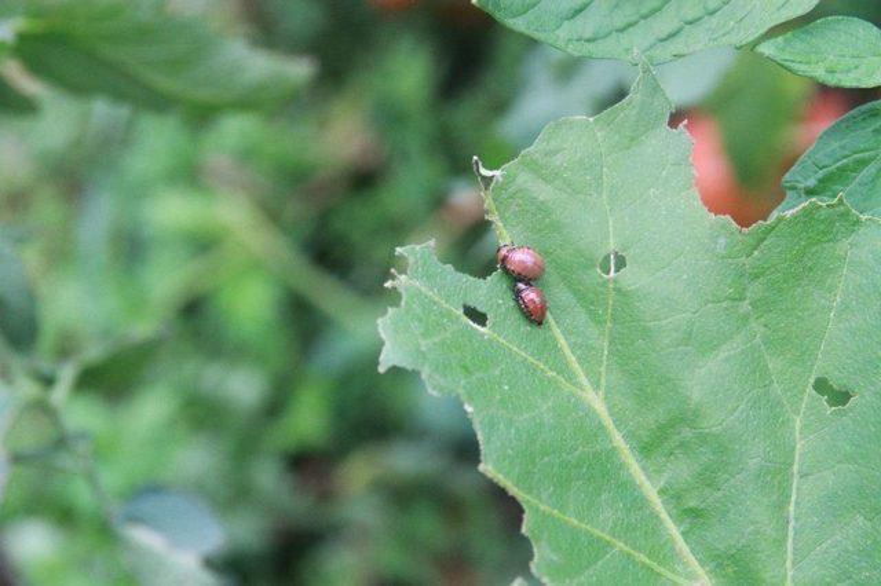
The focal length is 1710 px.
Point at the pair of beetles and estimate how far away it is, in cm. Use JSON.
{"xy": [525, 278], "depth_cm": 32.8}
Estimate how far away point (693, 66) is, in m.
0.467
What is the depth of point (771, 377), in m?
0.324
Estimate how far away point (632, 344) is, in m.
0.326
